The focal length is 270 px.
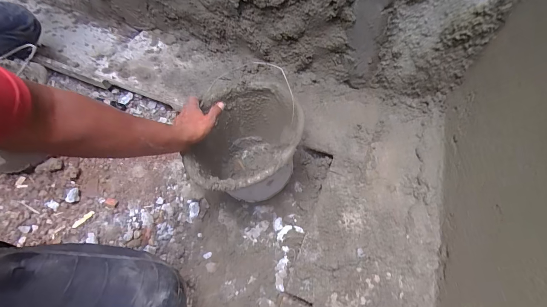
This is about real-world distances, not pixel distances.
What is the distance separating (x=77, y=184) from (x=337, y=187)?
0.735 meters

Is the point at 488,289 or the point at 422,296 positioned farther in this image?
the point at 422,296

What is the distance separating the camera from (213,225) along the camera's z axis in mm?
720

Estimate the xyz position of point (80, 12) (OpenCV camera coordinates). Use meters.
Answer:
(-0.828, -0.603, 1.201)

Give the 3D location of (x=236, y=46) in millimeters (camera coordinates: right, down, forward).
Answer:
(-136, -398, 1028)

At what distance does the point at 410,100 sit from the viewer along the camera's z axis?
3.010ft

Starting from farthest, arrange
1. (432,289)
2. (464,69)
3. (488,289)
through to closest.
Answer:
(464,69) > (432,289) > (488,289)

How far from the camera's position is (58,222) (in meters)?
0.721

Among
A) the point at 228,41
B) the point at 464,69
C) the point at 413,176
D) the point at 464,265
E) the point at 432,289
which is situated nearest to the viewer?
the point at 464,265

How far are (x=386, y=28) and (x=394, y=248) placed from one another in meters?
0.619

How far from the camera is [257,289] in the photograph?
1.945 feet

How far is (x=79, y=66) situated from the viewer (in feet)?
3.369

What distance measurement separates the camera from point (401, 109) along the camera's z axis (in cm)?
90.5

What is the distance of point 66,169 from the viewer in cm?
78.4

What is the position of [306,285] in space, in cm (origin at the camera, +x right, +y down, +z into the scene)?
(7.1, 28.4, 57.2)

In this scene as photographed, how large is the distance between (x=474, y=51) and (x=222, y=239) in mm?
863

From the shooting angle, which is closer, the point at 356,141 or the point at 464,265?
the point at 464,265

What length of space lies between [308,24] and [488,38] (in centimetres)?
49.6

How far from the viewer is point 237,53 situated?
104.5 centimetres

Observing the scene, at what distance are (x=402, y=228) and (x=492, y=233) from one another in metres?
0.187

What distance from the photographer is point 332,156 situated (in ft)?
2.584

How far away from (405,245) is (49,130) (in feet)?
2.248

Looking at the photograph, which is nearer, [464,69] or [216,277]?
[216,277]
